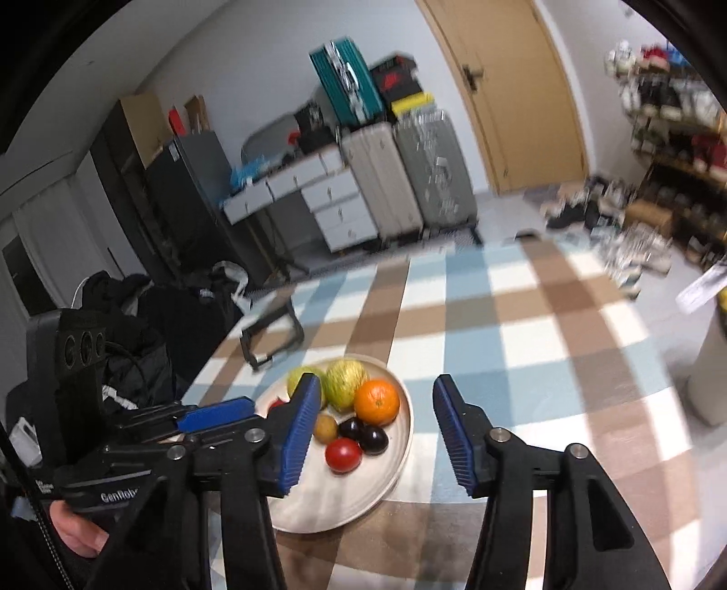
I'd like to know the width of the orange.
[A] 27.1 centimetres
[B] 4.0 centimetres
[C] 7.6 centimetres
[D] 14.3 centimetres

[B]

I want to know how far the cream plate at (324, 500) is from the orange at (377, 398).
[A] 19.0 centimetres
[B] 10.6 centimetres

[B]

